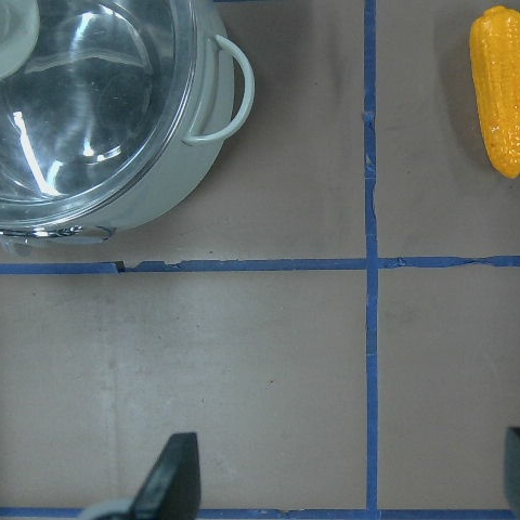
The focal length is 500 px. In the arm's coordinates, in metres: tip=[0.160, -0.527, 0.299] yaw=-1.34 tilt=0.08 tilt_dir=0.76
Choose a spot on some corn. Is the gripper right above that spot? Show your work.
Corn: pixel (499, 53)
Going straight down, the gripper lands at: (339, 316)
Gap right in the image ~ 0.131 m
Gap up in the image ~ 0.218 m
Image right, in the arm's axes = (cos(yaw), sin(yaw)) = (cos(-1.34), sin(-1.34)) = (0.229, -0.973)
Image up, in the arm's axes = (-sin(yaw), cos(yaw)) = (0.973, 0.229)
Move = gap right * image right + gap up * image up = 0.131 * (0.229, -0.973) + 0.218 * (0.973, 0.229) = (0.242, -0.078) m
Goal = tip + move = (0.160, -0.527) + (0.242, -0.078) = (0.402, -0.605) m
Length of the move = sqrt(0.242**2 + (-0.078)**2) = 0.254 m
Lined up (within 0.02 m)? 0.254 >= 0.02, so no
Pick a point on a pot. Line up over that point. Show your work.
Pot: pixel (98, 119)
Going straight down, the gripper lands at: (339, 316)
Gap right in the image ~ -0.190 m
Gap up in the image ~ 0.168 m
Image right, in the arm's axes = (cos(yaw), sin(yaw)) = (cos(-1.34), sin(-1.34)) = (0.229, -0.973)
Image up, in the arm's axes = (-sin(yaw), cos(yaw)) = (0.973, 0.229)
Move = gap right * image right + gap up * image up = -0.190 * (0.229, -0.973) + 0.168 * (0.973, 0.229) = (0.120, 0.223) m
Goal = tip + move = (0.160, -0.527) + (0.120, 0.223) = (0.280, -0.304) m
Length of the move = sqrt(0.120**2 + 0.223**2) = 0.253 m
Already lined up (within 0.02 m)? 0.253 >= 0.02, so no
